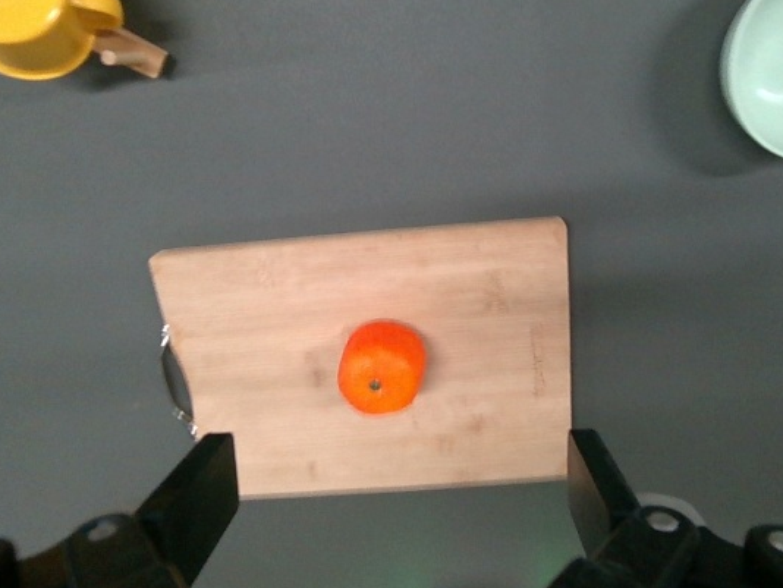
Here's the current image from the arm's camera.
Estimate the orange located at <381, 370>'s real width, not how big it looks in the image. 0.060 meters.
